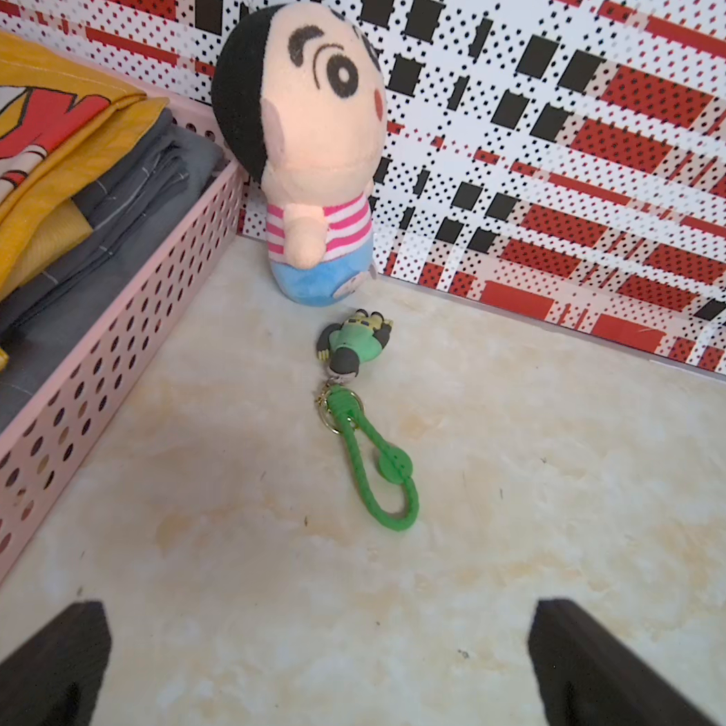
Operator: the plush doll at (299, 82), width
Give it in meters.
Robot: 0.086 meters
